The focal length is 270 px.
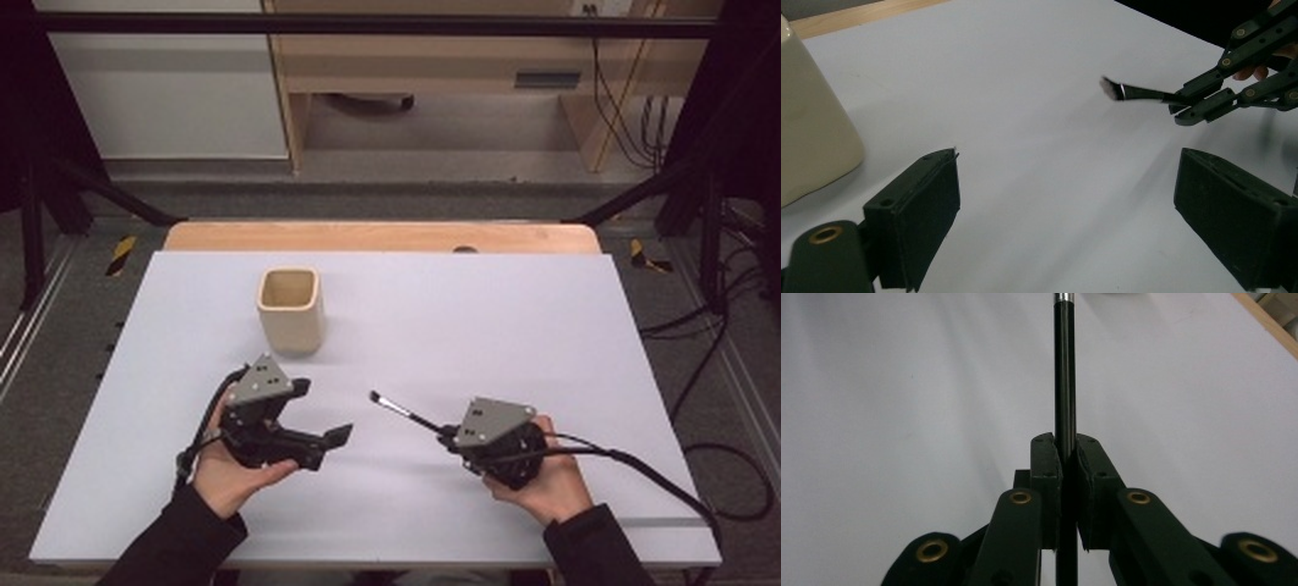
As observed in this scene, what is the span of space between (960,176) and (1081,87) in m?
0.177

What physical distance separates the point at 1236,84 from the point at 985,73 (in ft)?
1.098

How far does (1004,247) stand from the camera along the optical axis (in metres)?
0.188

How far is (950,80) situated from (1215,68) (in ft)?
0.822

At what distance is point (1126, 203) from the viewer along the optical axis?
0.731 feet

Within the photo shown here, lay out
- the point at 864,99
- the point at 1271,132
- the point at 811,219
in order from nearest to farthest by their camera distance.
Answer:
1. the point at 811,219
2. the point at 864,99
3. the point at 1271,132

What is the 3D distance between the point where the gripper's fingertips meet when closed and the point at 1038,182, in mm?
115

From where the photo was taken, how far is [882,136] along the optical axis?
0.775 ft

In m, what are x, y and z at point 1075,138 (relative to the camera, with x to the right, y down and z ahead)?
(0.035, -0.008, 0.262)

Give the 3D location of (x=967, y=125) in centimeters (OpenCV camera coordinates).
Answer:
(-7.1, -2.1, 25.6)

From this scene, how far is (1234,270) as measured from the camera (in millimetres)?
69

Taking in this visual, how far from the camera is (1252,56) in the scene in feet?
0.590

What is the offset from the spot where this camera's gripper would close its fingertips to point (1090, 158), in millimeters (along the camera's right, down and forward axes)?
(37, 4, 134)

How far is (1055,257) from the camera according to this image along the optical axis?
188 mm

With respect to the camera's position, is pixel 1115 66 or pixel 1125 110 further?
pixel 1115 66

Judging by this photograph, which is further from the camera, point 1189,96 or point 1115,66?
point 1115,66

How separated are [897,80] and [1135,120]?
0.861 ft

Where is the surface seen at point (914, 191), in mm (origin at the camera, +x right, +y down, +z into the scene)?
(-32, 12, 68)

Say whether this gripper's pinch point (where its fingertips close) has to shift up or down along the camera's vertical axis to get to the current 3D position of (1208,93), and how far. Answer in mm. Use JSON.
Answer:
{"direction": "up", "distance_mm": 46}

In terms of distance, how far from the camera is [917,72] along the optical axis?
0.297m

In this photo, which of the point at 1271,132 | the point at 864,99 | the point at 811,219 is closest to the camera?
the point at 811,219

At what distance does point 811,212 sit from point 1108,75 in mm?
324

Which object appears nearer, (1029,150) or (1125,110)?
(1029,150)

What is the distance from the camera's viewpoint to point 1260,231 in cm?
6.1

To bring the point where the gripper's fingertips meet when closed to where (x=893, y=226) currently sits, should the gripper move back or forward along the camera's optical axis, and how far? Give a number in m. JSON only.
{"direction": "back", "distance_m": 0.053}

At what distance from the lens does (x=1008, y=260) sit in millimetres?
183

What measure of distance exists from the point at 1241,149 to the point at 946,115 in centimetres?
30.9
